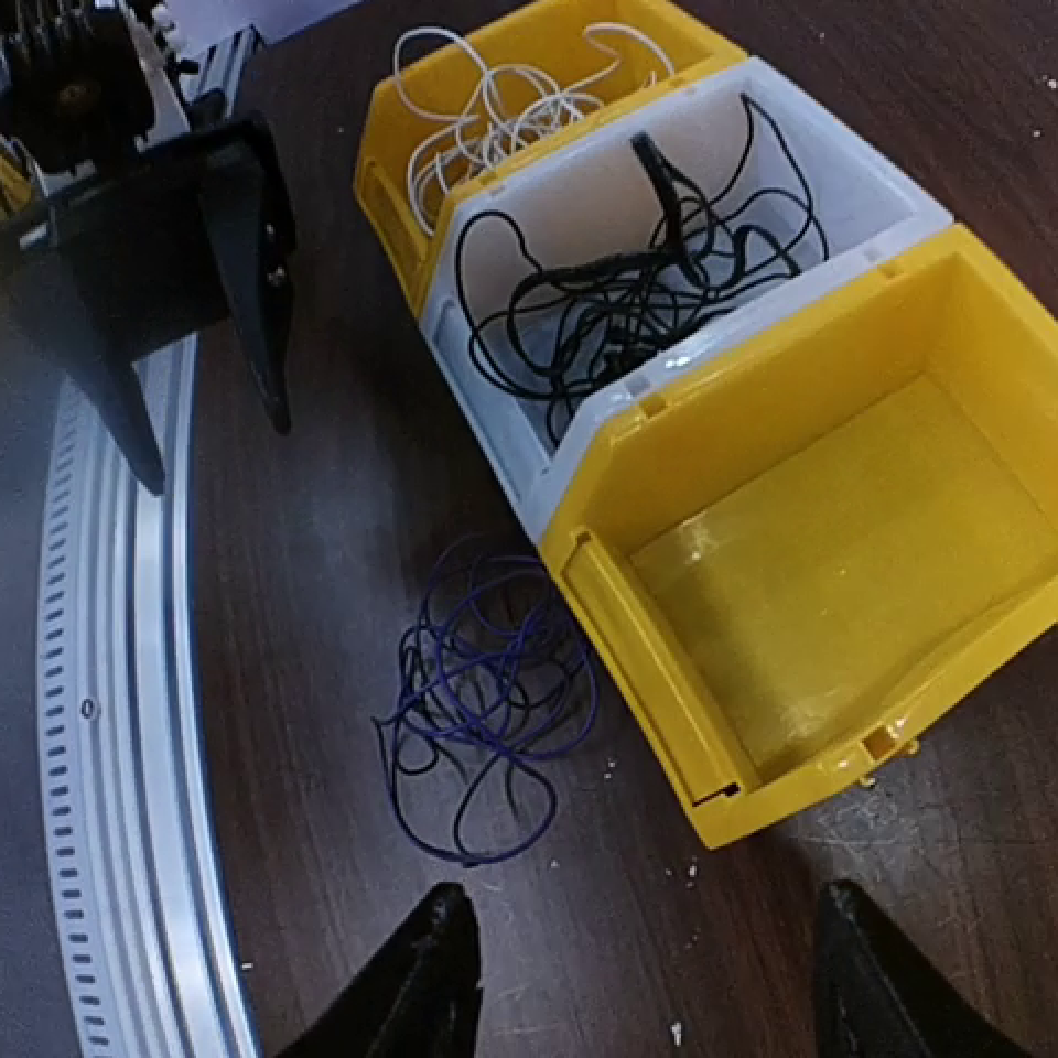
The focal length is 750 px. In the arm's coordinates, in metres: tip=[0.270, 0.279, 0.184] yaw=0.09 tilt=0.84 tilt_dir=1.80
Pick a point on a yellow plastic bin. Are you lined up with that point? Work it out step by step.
Yellow plastic bin: pixel (825, 530)
Going straight down, the gripper lands at: (716, 870)
Offset right in the image ≈ 0.047 m
Offset up in the image ≈ 0.120 m
Image right, in the arm's axes = (cos(yaw), sin(yaw)) = (cos(0.09), sin(0.09)) = (0.996, 0.090)
Image up, in the arm's axes = (-sin(yaw), cos(yaw)) = (-0.090, 0.996)
Move = offset right × image right + offset up × image up = 0.047 × (0.996, 0.090) + 0.120 × (-0.090, 0.996) = (0.036, 0.124) m
Goal = tip + move = (0.270, 0.279) + (0.036, 0.124) = (0.306, 0.403) m
Length of the move = √(0.036² + 0.124²) = 0.129 m
Lined up (within 0.02 m)? 0.129 ≥ 0.02, so no
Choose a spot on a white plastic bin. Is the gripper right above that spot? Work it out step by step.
White plastic bin: pixel (585, 199)
Going straight down, the gripper lands at: (716, 870)
Offset right in the image ≈ -0.033 m
Offset up in the image ≈ 0.244 m
Image right, in the arm's axes = (cos(yaw), sin(yaw)) = (cos(0.09), sin(0.09)) = (0.996, 0.090)
Image up, in the arm's axes = (-sin(yaw), cos(yaw)) = (-0.090, 0.996)
Move = offset right × image right + offset up × image up = -0.033 × (0.996, 0.090) + 0.244 × (-0.090, 0.996) = (-0.055, 0.240) m
Goal = tip + move = (0.270, 0.279) + (-0.055, 0.240) = (0.215, 0.519) m
Length of the move = √((-0.055)² + 0.240²) = 0.246 m
Lined up (within 0.02 m)? 0.246 ≥ 0.02, so no
